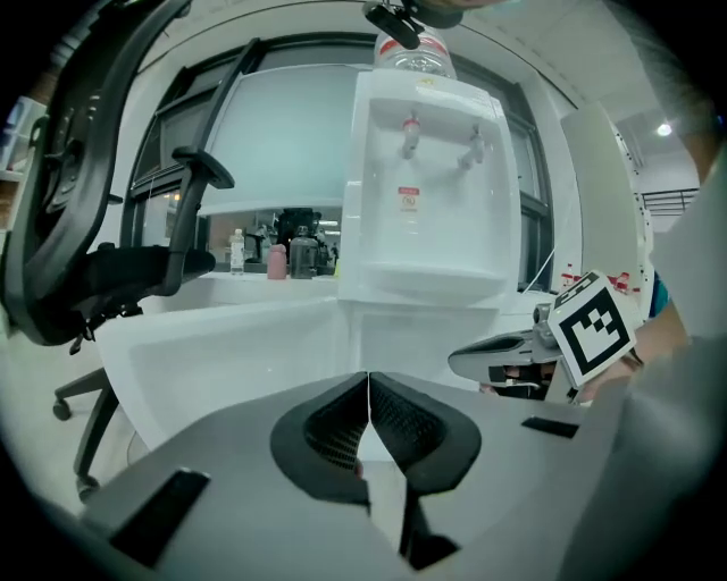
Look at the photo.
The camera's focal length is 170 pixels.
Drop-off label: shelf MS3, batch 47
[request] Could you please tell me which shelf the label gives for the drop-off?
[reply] Shelf MS3
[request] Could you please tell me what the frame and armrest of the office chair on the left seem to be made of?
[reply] Black plastic
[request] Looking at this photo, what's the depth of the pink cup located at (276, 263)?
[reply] ~607 mm
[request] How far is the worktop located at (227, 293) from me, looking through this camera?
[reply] ~516 mm
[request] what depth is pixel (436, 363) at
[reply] ~301 mm
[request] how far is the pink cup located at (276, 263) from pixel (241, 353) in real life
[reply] ~510 mm
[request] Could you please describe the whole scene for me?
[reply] The view looks past a pair of grey gripper jaws toward a white water dispenser standing in front of a dark-framed window. A black office chair is on the left, and a few bottles stand on the sill behind. On the right, a second gripper-like device carries a black-and-white square marker.
